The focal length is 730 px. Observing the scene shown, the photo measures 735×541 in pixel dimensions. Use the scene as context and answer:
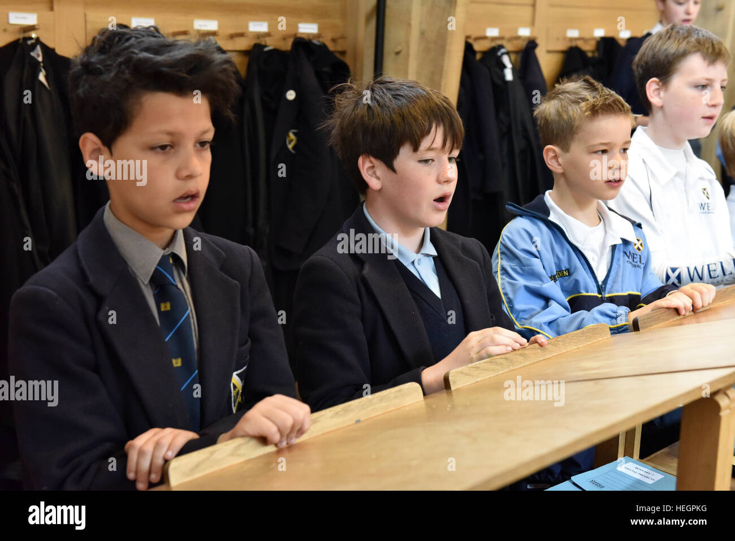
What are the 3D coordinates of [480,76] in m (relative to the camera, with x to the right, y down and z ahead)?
(0.59, -1.02, 3.83)

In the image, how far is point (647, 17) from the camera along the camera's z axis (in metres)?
4.80

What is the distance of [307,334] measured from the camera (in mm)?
1635

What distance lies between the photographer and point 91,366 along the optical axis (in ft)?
4.03

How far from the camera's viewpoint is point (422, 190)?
5.59ft

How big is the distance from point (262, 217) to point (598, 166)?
5.26ft

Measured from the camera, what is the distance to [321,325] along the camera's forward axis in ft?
5.35

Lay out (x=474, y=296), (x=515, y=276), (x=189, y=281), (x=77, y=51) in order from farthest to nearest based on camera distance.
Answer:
(x=77, y=51) → (x=515, y=276) → (x=474, y=296) → (x=189, y=281)

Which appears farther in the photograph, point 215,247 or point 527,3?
point 527,3

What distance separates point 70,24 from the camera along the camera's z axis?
291 cm

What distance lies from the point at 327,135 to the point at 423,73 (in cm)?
51

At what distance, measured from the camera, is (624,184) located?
2.58 meters

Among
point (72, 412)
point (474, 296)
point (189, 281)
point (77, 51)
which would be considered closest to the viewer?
point (72, 412)

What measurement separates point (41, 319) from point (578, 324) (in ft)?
4.36

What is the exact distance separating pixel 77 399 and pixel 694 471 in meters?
1.12

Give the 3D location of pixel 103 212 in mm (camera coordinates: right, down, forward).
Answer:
(-484, -106, 1340)

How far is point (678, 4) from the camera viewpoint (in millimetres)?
3922

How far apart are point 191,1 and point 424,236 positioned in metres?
1.98

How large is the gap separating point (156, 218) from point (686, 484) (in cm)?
110

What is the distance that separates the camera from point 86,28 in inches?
116

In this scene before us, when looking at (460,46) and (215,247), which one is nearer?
(215,247)

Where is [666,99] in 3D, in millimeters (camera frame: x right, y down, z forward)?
(1117, -639, 2723)

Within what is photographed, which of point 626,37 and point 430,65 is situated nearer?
point 430,65
